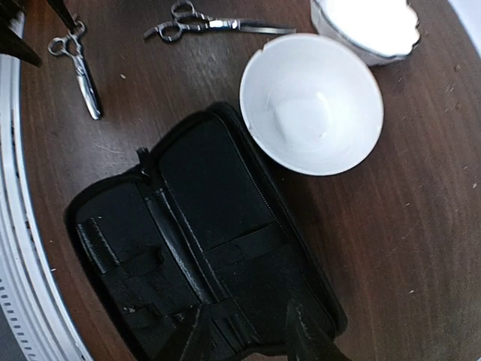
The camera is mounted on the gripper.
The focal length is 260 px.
To get the tool pointing straight at the round white bowl at pixel (313, 101), which way do I go and by how much? A rough figure will do. Use a full sentence.
Lining the jaws up with the round white bowl at pixel (313, 101) requires a translation of 0.06 metres right and 0.06 metres up.
Tell me the sideways offset of the scalloped white bowl at pixel (367, 26) relative to the end effector. A rough figure will do. Use a full sentence.
I need to move sideways to line up with the scalloped white bowl at pixel (367, 26), and the move is 0.13 metres right.
Distance between end-effector fingertips and the open black case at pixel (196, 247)? A rough figure will do. Use a full sentence.
Distance from the claw tips to the open black case is estimated at 0.14 metres.
